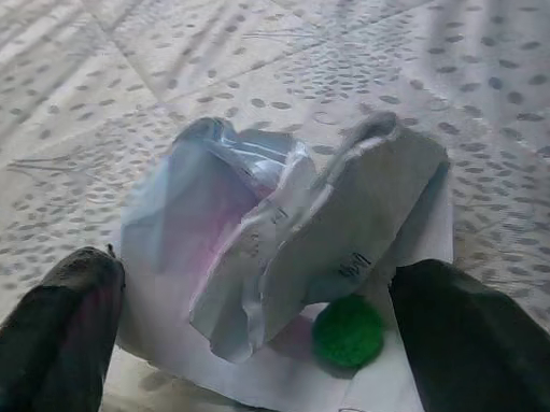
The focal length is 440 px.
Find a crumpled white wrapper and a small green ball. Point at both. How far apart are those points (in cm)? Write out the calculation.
Crumpled white wrapper: pixel (235, 204), depth ≈ 10.6 cm
Small green ball: pixel (347, 332), depth ≈ 9.9 cm
Gap in the image plane ≈ 3.9 cm
Depth gap = 10.6 - 9.9 = 0.7 cm
Distance = √(gap in the image plane² + depth gap²) = √(3.9² + 0.7²) = 4.0 cm
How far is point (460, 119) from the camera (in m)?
0.151
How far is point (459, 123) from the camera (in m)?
0.151
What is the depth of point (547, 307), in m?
0.103
